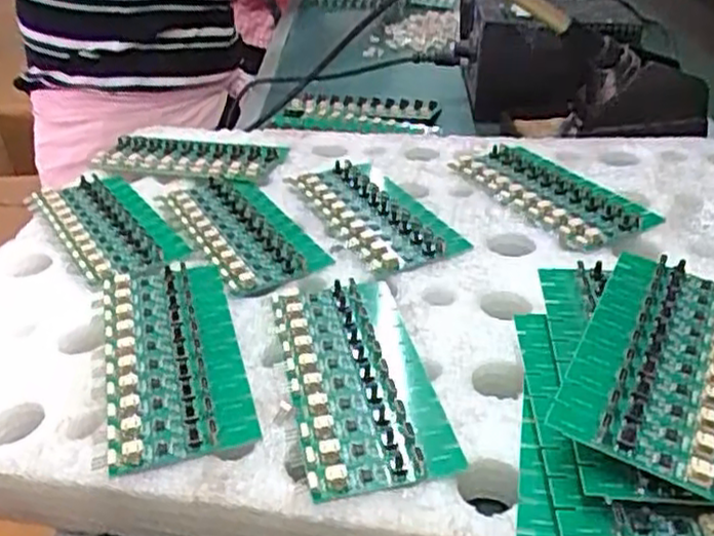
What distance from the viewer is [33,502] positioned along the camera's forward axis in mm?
311

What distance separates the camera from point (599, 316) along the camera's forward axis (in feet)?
1.047

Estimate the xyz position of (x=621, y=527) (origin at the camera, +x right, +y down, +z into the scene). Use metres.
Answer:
(0.089, 0.087, 0.251)

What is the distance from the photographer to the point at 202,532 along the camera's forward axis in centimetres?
29.6

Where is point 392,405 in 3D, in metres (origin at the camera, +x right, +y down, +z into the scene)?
(0.015, 0.059, 0.320)

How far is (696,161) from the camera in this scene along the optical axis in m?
0.512

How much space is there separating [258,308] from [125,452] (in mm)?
111

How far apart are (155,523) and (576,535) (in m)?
0.163

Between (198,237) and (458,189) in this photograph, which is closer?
(198,237)

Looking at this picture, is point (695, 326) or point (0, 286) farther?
point (0, 286)

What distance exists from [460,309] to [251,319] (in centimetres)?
10.8

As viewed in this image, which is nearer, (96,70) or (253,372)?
(253,372)

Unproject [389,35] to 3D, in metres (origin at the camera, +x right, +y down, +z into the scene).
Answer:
(0.041, -0.295, 0.946)

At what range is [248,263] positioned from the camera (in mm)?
426

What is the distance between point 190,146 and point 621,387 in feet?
1.299

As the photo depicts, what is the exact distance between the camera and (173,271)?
411 mm

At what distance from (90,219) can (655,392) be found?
36.0cm

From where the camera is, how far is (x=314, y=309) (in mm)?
387

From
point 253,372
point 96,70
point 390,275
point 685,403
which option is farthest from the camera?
point 96,70

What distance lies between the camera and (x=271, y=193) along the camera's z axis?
1.671 ft

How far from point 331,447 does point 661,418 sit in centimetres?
12.5

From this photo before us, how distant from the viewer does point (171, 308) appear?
1.263ft

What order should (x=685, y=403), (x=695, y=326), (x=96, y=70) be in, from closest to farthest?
(x=685, y=403)
(x=695, y=326)
(x=96, y=70)
